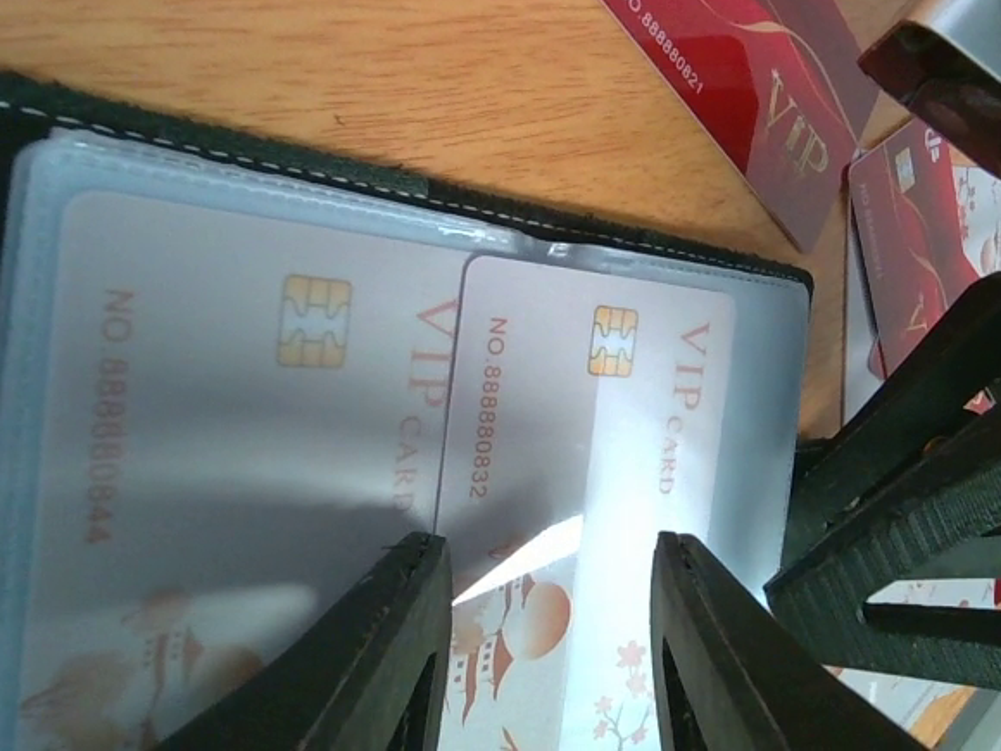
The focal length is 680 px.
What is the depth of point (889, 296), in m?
0.185
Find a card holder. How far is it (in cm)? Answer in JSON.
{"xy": [254, 378], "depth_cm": 7.9}
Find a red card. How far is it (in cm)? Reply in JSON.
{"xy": [727, 4], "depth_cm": 13.7}
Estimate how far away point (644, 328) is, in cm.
11.7
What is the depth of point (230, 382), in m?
0.078
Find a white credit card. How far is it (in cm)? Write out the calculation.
Pixel: (244, 432)
Endpoints: (41, 467), (432, 520)
Apparent span = √((432 - 41)² + (520 - 467)²) = 395 px
Real span ≈ 4.7 cm
Depth = focal length · real span / apparent span = 680 · 4.7 / 395 = 8.1 cm
